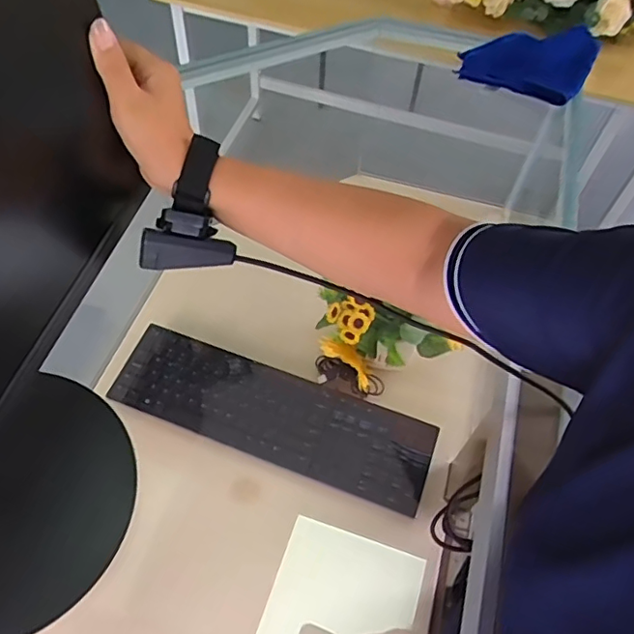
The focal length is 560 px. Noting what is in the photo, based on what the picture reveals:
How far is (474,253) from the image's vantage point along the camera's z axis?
361 millimetres

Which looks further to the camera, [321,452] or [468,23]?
[468,23]

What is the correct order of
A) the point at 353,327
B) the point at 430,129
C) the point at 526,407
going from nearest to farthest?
the point at 526,407 → the point at 353,327 → the point at 430,129

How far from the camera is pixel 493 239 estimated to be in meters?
0.361

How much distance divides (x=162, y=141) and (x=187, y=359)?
44.6 centimetres

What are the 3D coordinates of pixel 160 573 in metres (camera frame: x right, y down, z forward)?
(-0.188, 0.309, 0.678)

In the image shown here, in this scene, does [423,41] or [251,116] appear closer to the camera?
[423,41]

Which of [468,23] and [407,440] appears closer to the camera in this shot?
[407,440]

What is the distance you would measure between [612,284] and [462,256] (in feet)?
0.354

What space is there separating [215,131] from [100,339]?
1532 millimetres

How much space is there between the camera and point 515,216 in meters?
1.002

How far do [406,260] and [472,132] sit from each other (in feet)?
5.254

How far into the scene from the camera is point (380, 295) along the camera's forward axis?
0.446 metres

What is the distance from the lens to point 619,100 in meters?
1.249

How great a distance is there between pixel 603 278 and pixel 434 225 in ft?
0.502

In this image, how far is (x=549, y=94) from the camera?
2.264ft

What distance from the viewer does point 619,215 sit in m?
1.722

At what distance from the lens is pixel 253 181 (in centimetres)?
41.5

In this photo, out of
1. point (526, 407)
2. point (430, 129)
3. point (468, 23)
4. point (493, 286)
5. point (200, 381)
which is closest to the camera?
point (493, 286)

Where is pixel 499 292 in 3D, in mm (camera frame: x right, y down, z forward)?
(112, -15, 347)

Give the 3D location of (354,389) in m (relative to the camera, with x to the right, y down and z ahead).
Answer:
(0.052, 0.100, 0.786)

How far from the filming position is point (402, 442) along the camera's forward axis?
74.3 centimetres

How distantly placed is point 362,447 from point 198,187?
44.6 centimetres
